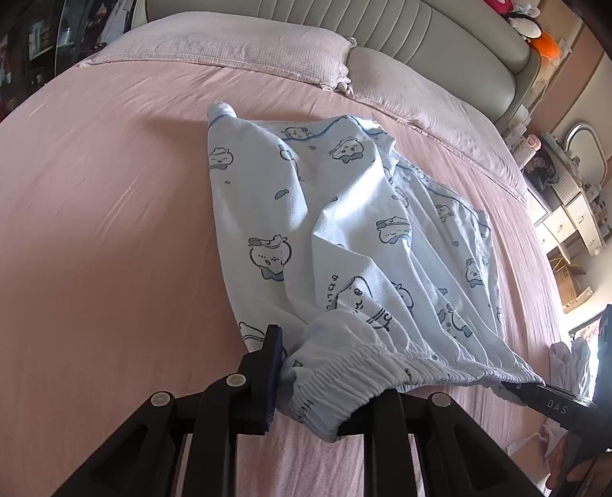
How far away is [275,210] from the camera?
6.97 inches

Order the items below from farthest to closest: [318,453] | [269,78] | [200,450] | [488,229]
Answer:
[269,78] > [488,229] > [318,453] > [200,450]

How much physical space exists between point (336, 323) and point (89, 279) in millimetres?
168

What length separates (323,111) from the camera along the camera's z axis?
35.7cm

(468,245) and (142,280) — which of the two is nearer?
(142,280)

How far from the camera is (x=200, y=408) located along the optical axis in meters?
0.059

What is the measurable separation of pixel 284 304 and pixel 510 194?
734 mm

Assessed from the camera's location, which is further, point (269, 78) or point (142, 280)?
point (269, 78)

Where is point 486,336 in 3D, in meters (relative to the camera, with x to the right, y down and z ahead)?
(0.178, 0.082, 0.188)

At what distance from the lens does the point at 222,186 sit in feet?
0.646

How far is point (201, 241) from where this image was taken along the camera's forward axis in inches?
6.87

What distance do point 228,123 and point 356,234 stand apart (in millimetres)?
173

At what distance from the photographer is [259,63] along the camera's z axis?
39.5 centimetres

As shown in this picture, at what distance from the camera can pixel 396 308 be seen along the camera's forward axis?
0.138m

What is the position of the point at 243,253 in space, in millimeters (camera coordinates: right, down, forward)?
(-41, 3, 164)

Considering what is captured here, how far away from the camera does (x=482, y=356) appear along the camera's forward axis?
0.168m

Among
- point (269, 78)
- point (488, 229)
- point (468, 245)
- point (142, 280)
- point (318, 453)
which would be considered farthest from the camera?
point (269, 78)

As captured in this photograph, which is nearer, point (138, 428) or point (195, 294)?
point (138, 428)

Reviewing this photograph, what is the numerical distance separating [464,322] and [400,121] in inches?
17.57

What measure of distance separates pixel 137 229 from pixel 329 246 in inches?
5.68

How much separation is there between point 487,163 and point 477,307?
51.1 centimetres

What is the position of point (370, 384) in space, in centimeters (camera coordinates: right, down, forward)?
(2.2, 4.5, 7.3)

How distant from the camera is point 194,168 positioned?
0.212 m
